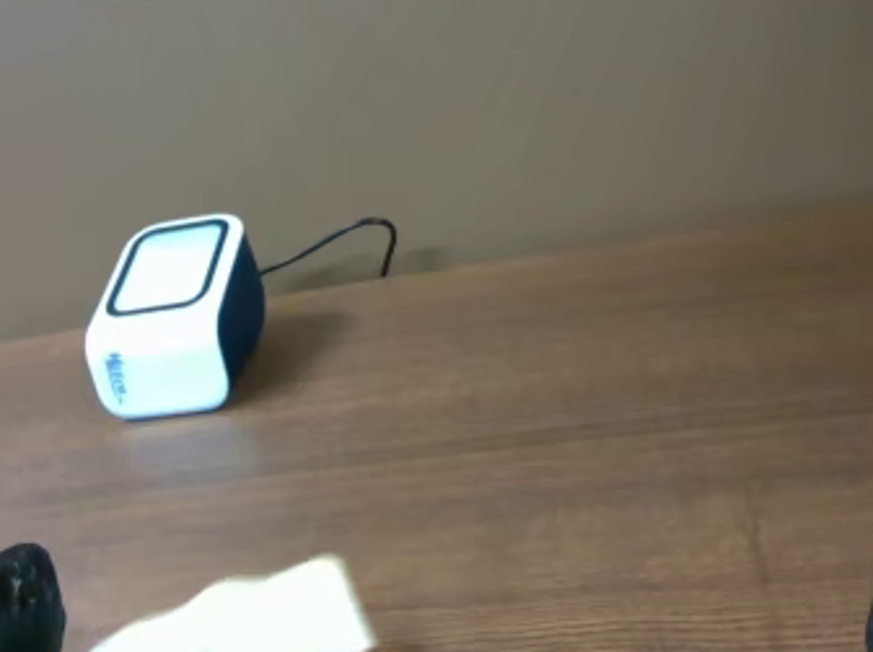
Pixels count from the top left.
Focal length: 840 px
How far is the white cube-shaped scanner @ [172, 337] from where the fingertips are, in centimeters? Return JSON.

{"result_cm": 44.3}

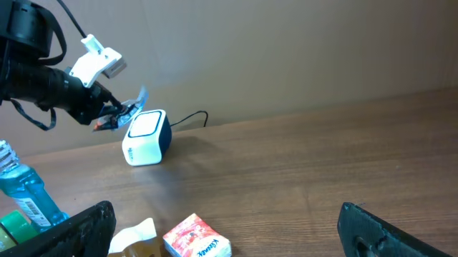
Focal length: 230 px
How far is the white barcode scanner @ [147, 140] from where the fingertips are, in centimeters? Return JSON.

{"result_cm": 44.4}

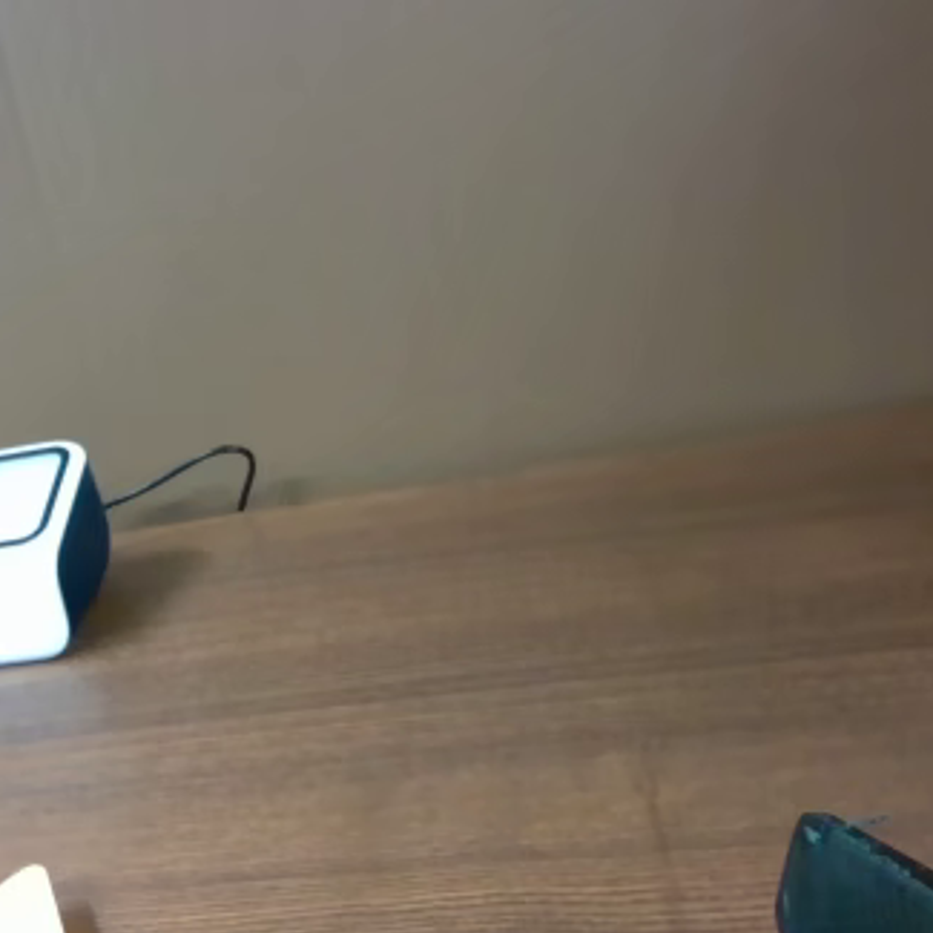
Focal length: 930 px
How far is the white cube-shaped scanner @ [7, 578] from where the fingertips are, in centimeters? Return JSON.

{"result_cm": 44.2}

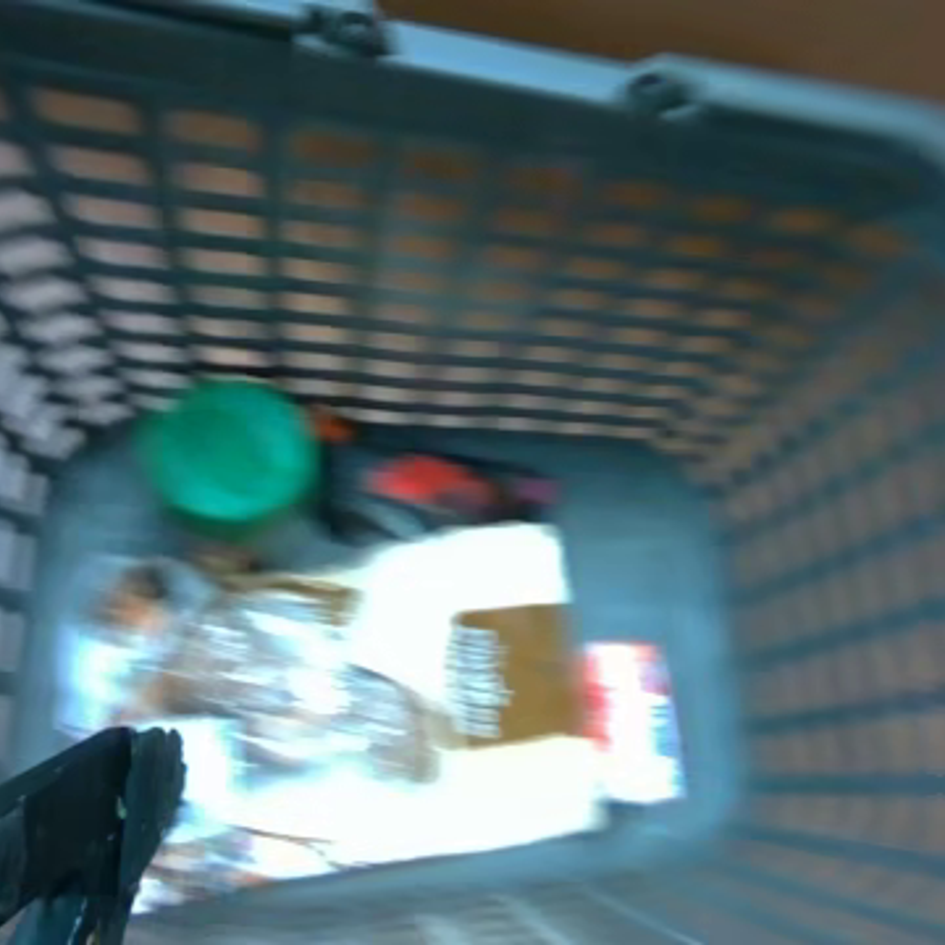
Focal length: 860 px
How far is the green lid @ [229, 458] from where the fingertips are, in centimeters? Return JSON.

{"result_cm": 30.5}

